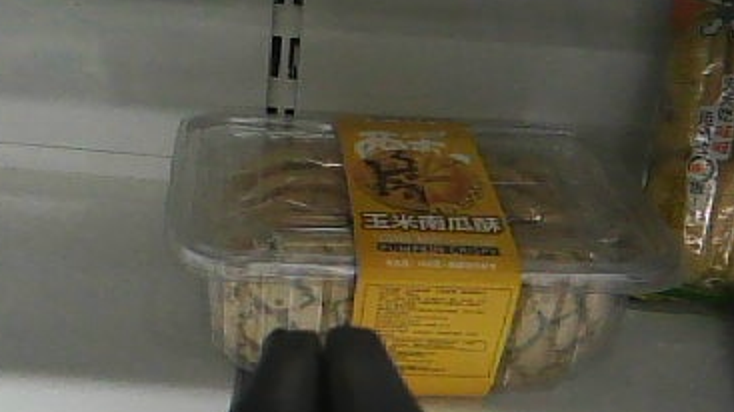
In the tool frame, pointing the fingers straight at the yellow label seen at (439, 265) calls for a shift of 5 cm right and 13 cm down.
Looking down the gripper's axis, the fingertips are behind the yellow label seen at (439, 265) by 29 cm.
